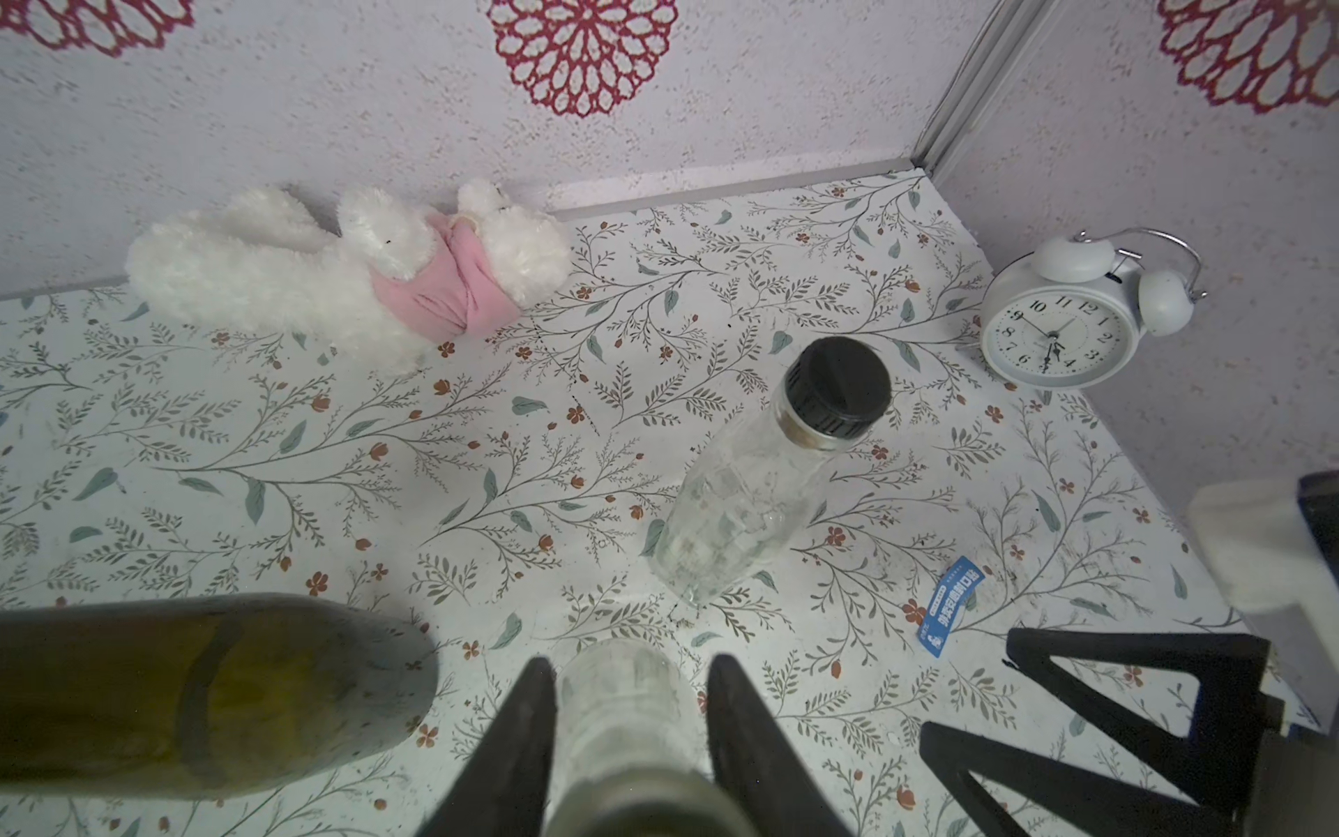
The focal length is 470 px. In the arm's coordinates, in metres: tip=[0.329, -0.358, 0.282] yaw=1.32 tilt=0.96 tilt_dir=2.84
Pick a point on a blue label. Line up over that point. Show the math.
Blue label: at (964, 577)
Going straight down, the gripper lands at: (611, 676)
Offset right in the picture ≈ 0.279 m
Offset up in the picture ≈ 0.064 m
Picture right, in the arm's axes = (cos(yaw), sin(yaw)) = (cos(1.32), sin(1.32)) = (0.248, 0.969)
Picture up, in the arm's axes = (-sin(yaw), cos(yaw)) = (-0.969, 0.248)
Move = offset right · picture right + offset up · picture up = 0.279 · (0.248, 0.969) + 0.064 · (-0.969, 0.248) = (0.007, 0.286) m
New position = tip + move = (0.329, -0.358) + (0.007, 0.286) = (0.336, -0.072) m
Length of the move = √(0.007² + 0.286²) = 0.286 m
Lined up before the move (within 0.02 m)? 0.286 ≥ 0.02, so no
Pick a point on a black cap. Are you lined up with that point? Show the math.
Black cap: at (839, 388)
Going straight down, the gripper lands at: (611, 676)
Offset right in the picture ≈ 0.062 m
Offset up in the picture ≈ 0.073 m
Picture right, in the arm's axes = (cos(yaw), sin(yaw)) = (cos(1.32), sin(1.32)) = (0.248, 0.969)
Picture up, in the arm's axes = (-sin(yaw), cos(yaw)) = (-0.969, 0.248)
Move = offset right · picture right + offset up · picture up = 0.062 · (0.248, 0.969) + 0.073 · (-0.969, 0.248) = (-0.055, 0.078) m
New position = tip + move = (0.329, -0.358) + (-0.055, 0.078) = (0.274, -0.280) m
Length of the move = √((-0.055)² + 0.078²) = 0.095 m
Lined up (within 0.02 m)? 0.095 ≥ 0.02, so no
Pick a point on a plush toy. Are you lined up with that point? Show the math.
Plush toy: at (420, 277)
Going straight down, the gripper lands at: (611, 676)
Offset right in the picture ≈ -0.146 m
Offset up in the picture ≈ 0.244 m
Picture right, in the arm's axes = (cos(yaw), sin(yaw)) = (cos(1.32), sin(1.32)) = (0.248, 0.969)
Picture up, in the arm's axes = (-sin(yaw), cos(yaw)) = (-0.969, 0.248)
Move = offset right · picture right + offset up · picture up = -0.146 · (0.248, 0.969) + 0.244 · (-0.969, 0.248) = (-0.273, -0.081) m
New position = tip + move = (0.329, -0.358) + (-0.273, -0.081) = (0.056, -0.439) m
Length of the move = √((-0.273)² + (-0.081)²) = 0.285 m
Lined up (within 0.02 m)? 0.285 ≥ 0.02, so no
